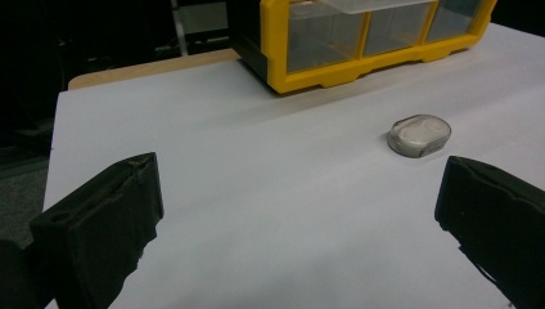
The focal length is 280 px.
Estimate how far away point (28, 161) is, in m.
1.130
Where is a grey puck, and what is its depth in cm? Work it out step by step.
Pixel: (419, 134)
Edges: (388, 146), (449, 125)
Size in pixels = √((449 − 388)² + (146 − 125)²) = 65 px
True size ≈ 6.6 cm
Distance from the camera = focal length × true size ÷ size in pixels = 280 × 6.6 ÷ 65 = 28.4 cm
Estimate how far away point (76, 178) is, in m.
0.247
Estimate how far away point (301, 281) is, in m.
0.181
